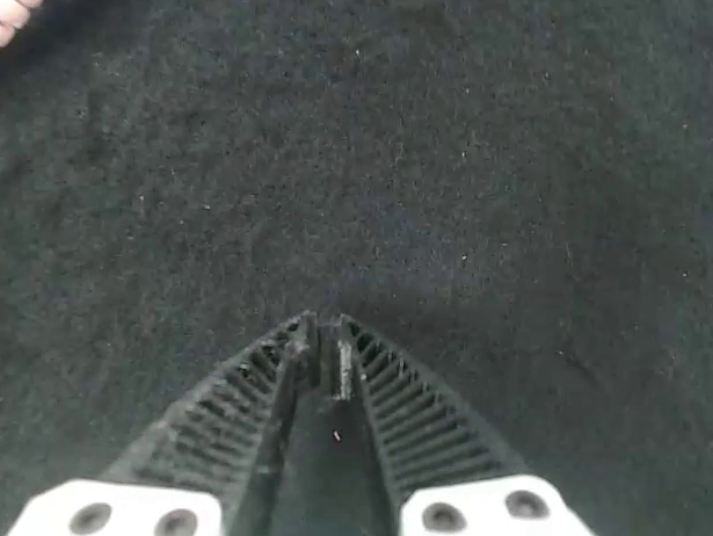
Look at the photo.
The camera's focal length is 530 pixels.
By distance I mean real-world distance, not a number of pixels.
[request] How far does point (504, 313) sit from point (230, 296)?
[reply] 8 cm
[request] Find the distance between point (124, 108) and the camera.
[reply] 15 cm
[request] Give the 3D distance separating point (584, 429) and point (124, 108).
[reply] 16 cm
[request] What's the depth of point (604, 381) in this frame?
[reply] 16 cm
[request] please estimate depth for point (368, 290)
[reply] 15 cm
[request] Could you estimate how far point (230, 296) is from the camera?
[reply] 14 cm
[request] Tell me how far it is between point (604, 381) and point (368, 290).
[reply] 7 cm
